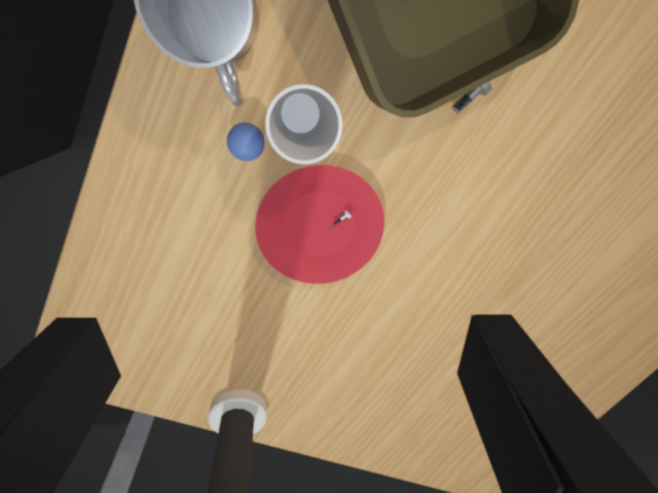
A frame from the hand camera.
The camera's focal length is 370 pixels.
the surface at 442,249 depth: 50.3 cm.
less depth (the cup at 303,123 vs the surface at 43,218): The cup at 303,123.
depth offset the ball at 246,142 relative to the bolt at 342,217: -7.8 cm.
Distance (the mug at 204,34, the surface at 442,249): 37.5 cm.
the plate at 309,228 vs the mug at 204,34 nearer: The mug.
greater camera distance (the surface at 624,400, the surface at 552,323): The surface at 624,400.
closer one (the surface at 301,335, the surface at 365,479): The surface at 301,335.
